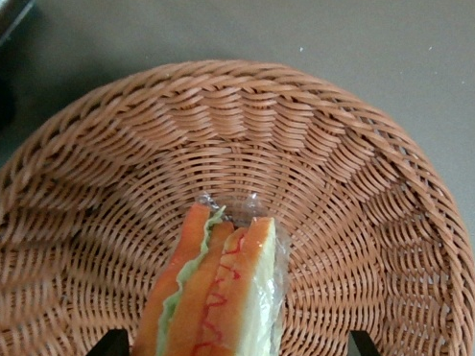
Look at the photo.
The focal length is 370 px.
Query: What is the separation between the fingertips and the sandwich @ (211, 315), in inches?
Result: 0.8 inches
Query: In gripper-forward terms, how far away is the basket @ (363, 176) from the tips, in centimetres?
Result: 7.5 centimetres
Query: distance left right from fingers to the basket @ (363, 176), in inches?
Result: right by 2.7 inches
